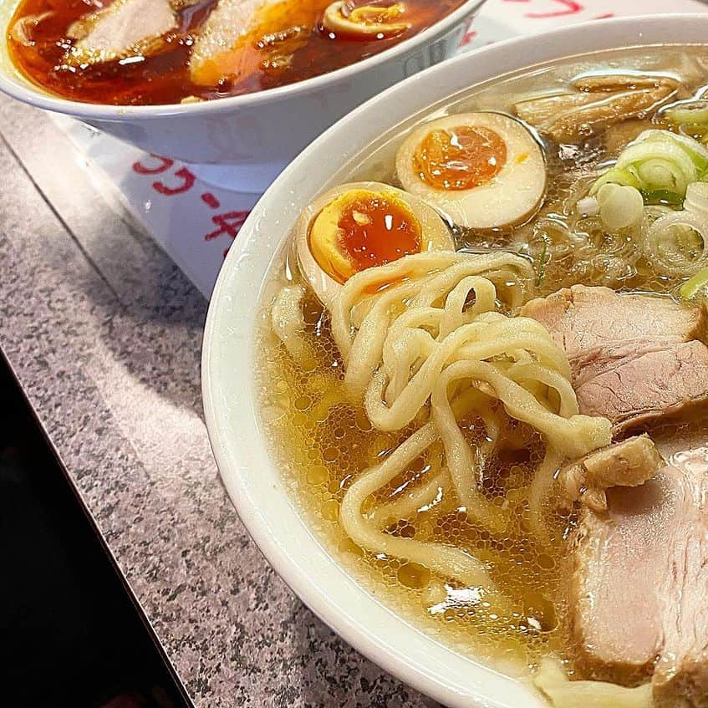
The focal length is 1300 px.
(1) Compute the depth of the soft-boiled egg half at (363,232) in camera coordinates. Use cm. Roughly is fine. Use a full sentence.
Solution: The soft-boiled egg half at (363,232) appears at a camera distance of 38 cm.
